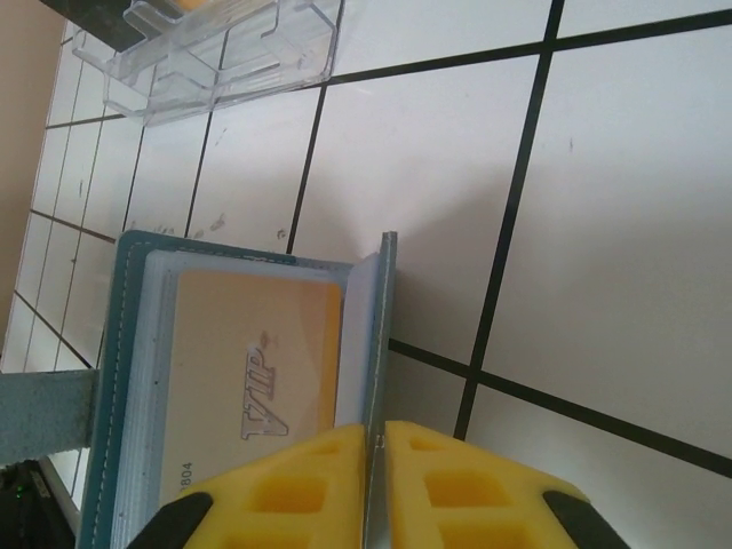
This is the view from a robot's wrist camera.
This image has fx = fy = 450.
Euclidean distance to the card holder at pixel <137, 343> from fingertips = 5.9 centimeters
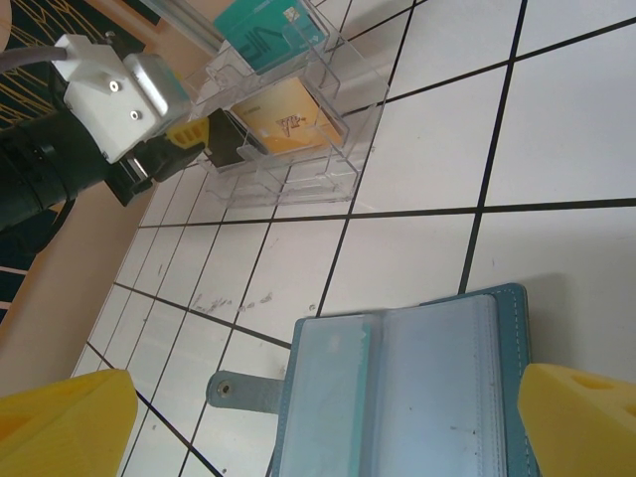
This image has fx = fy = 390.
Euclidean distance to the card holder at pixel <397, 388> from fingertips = 10.9 centimeters
